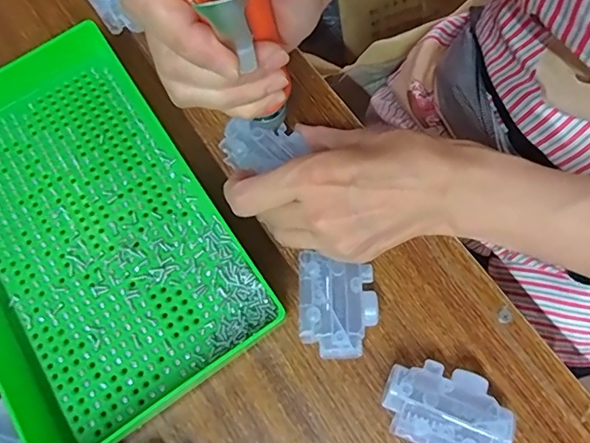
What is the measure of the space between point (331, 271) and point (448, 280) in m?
0.080

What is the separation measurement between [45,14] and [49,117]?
0.346 feet

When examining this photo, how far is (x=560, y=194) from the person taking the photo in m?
0.223

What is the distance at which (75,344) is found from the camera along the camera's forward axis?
12.09 inches

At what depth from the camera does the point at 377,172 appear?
0.251 metres

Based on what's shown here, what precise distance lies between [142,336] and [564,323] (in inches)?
12.67

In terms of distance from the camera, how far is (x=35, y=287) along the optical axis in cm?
32.0

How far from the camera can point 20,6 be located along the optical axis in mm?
401

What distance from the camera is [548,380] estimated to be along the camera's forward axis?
11.10 inches

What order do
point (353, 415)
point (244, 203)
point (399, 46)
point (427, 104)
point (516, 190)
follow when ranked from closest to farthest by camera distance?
point (516, 190) < point (244, 203) < point (353, 415) < point (427, 104) < point (399, 46)

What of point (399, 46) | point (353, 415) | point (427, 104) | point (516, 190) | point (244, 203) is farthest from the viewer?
point (399, 46)

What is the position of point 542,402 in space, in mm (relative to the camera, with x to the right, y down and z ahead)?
(147, 107, 280)

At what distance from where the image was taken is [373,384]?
0.959 ft

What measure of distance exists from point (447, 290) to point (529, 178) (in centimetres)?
9.9

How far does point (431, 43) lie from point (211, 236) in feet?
0.961

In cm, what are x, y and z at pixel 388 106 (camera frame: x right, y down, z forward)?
(9.4, -11.4, 46.8)

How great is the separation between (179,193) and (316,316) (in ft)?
0.407

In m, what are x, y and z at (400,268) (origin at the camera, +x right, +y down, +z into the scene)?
(0.070, 0.030, 0.311)

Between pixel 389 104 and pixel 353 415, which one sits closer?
pixel 353 415

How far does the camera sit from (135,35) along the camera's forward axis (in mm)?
377

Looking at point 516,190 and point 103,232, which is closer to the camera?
point 516,190

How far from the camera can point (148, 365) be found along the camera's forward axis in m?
0.299

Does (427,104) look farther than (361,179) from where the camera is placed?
Yes
